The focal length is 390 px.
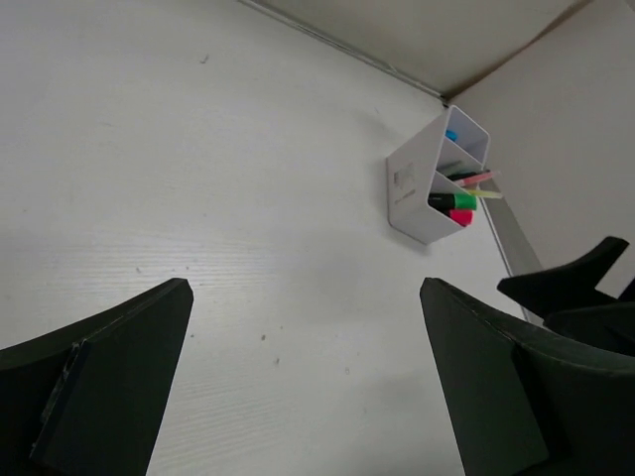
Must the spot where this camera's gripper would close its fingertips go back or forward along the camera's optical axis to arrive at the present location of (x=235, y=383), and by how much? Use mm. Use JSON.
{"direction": "forward", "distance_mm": 195}

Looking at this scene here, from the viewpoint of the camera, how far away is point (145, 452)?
11.2 cm

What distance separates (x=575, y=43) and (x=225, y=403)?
3.032 feet

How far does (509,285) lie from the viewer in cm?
35.8

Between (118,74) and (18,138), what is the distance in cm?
12.5

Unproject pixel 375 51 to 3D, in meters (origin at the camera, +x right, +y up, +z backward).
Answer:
(0.112, 0.392, -0.785)

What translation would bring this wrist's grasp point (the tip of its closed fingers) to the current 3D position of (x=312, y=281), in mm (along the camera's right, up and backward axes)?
(-4, -27, -296)

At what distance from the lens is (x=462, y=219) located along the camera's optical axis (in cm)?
56.2

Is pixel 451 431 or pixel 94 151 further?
pixel 451 431

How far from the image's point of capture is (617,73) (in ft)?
2.39

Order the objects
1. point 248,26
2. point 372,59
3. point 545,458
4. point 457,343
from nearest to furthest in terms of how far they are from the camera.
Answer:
point 545,458 < point 457,343 < point 248,26 < point 372,59

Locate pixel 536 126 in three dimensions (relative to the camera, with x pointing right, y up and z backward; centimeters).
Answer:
(45.8, 24.9, -81.6)

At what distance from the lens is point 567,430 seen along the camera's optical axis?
64mm

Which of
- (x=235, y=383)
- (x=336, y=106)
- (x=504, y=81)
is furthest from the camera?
(x=504, y=81)

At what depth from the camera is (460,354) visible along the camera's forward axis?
0.11 metres

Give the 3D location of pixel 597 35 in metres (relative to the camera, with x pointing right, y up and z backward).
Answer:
(0.544, 0.409, -0.754)

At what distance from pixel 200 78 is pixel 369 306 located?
34.4 cm

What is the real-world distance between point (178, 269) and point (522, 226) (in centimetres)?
73.1

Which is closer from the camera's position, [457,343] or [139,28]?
[457,343]

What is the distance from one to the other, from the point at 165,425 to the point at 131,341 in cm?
23.5

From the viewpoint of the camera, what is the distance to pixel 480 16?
0.74 m

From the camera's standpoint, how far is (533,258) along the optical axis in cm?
80.2

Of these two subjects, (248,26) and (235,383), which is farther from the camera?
(248,26)

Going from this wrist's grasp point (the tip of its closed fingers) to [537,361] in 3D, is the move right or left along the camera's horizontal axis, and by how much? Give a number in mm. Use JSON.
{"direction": "right", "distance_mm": 46}

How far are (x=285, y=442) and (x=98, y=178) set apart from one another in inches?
11.42

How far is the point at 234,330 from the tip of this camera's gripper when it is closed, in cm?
23.6

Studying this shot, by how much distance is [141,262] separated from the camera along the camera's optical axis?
0.34m
